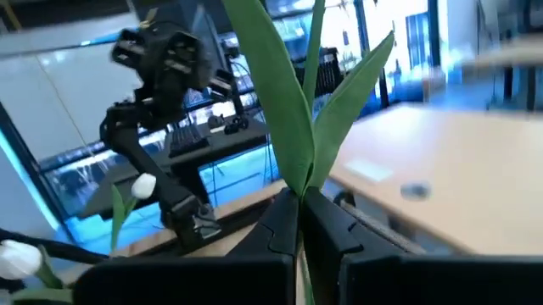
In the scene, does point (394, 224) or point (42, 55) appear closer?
point (394, 224)

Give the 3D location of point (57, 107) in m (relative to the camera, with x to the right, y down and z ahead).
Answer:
(-2.124, -0.439, 2.626)

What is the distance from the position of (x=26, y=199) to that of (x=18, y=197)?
6.6 cm

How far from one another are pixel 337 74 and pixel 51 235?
3402 millimetres

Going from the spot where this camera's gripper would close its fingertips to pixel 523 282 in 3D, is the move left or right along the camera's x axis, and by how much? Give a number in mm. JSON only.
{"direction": "right", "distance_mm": 21}

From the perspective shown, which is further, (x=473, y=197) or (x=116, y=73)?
(x=116, y=73)

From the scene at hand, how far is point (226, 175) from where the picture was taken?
11.341 ft

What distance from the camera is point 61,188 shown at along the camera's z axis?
9.277 feet

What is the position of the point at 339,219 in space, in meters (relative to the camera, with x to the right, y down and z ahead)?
(0.018, 0.018, 0.076)

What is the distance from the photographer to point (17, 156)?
259.7 cm

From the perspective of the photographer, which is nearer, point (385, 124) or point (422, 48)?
point (385, 124)

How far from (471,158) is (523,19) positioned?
9.955 ft

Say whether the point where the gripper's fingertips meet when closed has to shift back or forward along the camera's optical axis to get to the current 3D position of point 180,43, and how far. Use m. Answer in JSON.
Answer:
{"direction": "forward", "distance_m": 0.319}

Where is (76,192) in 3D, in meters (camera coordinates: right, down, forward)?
(-2.132, 0.431, 2.897)

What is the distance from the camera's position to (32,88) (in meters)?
2.514

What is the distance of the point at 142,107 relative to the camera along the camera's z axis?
0.525 meters

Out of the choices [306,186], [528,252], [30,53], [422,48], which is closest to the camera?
[306,186]

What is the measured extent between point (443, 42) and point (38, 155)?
554.1cm

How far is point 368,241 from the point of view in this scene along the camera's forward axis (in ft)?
0.210

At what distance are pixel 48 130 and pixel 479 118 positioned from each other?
11.142 feet

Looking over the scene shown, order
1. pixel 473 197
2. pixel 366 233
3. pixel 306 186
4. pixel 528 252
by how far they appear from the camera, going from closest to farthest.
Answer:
pixel 366 233, pixel 306 186, pixel 528 252, pixel 473 197

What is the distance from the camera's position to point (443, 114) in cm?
125.0

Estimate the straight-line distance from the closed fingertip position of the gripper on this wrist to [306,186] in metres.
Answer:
0.008

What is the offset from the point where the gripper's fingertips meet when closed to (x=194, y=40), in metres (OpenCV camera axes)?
(-0.141, -0.198, 0.326)

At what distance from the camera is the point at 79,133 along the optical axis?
2756 millimetres

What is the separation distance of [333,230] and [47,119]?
338.0cm

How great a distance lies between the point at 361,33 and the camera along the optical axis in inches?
161.12
